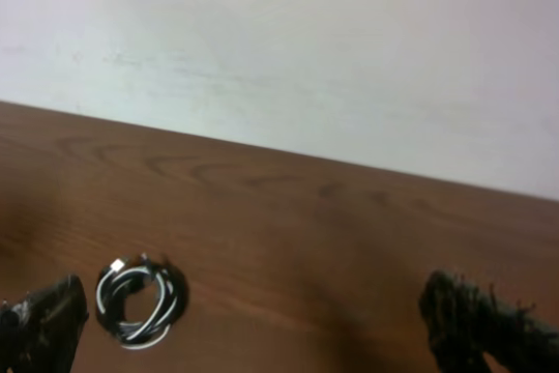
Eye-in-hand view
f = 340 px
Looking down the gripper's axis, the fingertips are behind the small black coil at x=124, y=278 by 27.7 cm.
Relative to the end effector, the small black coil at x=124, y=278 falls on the left.
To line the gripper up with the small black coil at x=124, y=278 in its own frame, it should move 16.3 cm to the left and 22.3 cm down.
